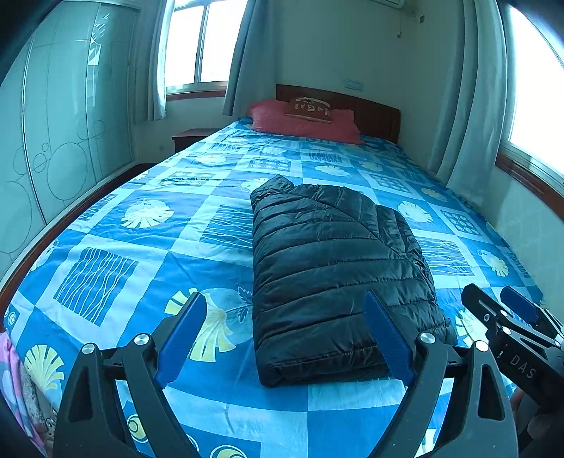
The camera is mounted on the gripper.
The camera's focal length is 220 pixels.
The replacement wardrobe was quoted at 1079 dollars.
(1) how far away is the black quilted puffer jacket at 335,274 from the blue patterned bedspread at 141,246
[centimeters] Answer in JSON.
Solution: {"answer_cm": 34.9}
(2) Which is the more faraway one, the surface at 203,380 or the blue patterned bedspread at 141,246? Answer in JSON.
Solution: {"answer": "blue patterned bedspread at 141,246"}
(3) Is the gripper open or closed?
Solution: It is open.
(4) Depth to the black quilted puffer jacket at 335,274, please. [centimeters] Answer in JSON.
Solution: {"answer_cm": 23.9}
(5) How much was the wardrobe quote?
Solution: 1079 dollars
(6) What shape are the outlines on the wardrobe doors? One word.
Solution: Circles
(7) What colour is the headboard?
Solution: The headboard is dark brown.
